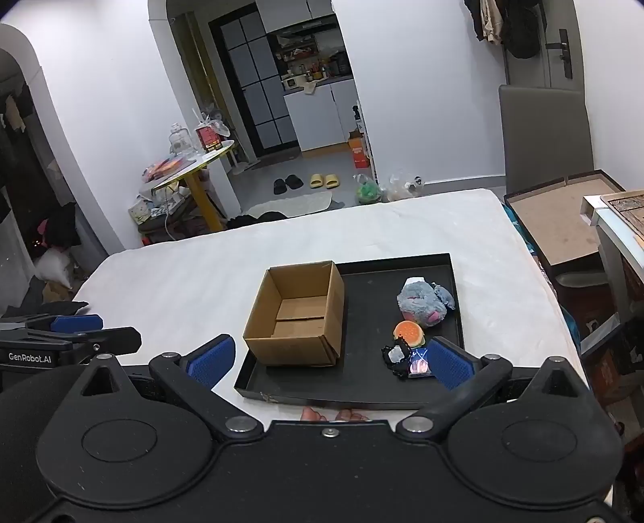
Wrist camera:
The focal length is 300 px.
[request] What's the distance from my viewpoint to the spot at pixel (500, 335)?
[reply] 17.9 in
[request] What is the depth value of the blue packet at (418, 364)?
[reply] 17.7 in
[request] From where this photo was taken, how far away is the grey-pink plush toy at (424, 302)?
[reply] 19.6 in
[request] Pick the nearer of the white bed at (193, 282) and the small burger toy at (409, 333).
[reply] The small burger toy
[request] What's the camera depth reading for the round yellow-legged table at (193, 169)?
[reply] 45.1 in
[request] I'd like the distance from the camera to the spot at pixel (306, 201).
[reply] 81.4 in
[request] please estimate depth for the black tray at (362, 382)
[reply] 18.7 in
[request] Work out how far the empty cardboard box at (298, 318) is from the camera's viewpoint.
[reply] 24.4 in
